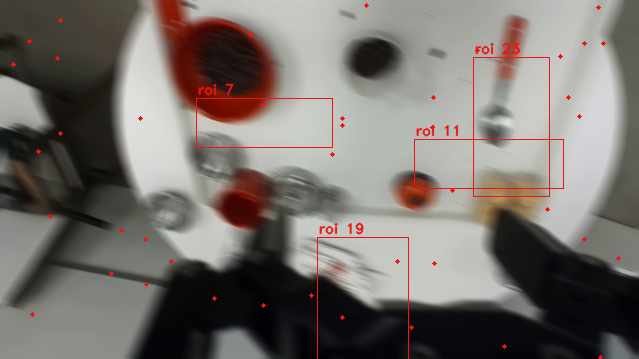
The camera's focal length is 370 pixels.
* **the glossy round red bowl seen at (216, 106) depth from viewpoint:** 66.1 cm
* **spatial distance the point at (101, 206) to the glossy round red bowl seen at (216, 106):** 133.9 cm
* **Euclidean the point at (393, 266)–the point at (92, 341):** 103.2 cm
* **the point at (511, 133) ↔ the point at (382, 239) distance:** 32.7 cm
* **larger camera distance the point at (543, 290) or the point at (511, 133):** The point at (511, 133)
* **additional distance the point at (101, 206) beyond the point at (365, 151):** 101.8 cm
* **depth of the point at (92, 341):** 119.4 cm
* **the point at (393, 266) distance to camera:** 82.3 cm
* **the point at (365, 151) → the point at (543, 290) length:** 55.1 cm
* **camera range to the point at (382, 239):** 78.4 cm
